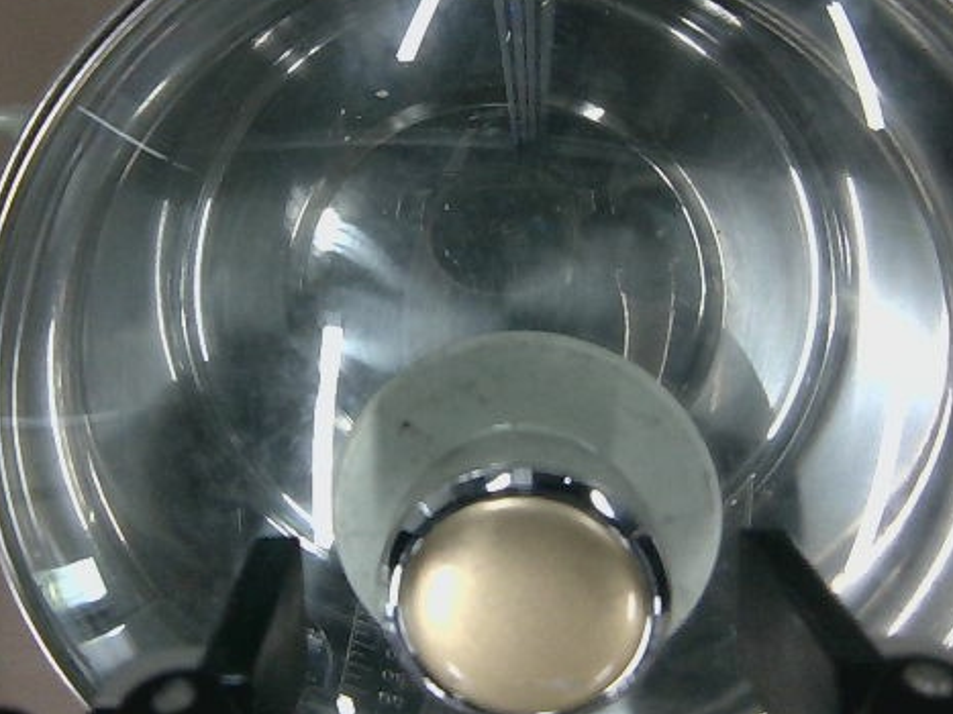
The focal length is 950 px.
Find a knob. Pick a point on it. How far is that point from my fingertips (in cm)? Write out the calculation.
Where the fingertips would meet: at (516, 572), depth ≈ 16.0 cm
Knob: at (525, 608), depth ≈ 14.3 cm
Forward = object depth − fingertip depth = 14.3 − 16.0 = -1.7 cm
Right of the fingertips ≈ 0.0 cm
Down from the fingertips ≈ -0.1 cm
Distance = √(forward² + right² + down²) = √((-1.7)² + 0.0² + (-0.1)²) = 1.7 cm
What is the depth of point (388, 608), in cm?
14.7
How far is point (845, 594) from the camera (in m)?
0.208
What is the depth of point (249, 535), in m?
0.220
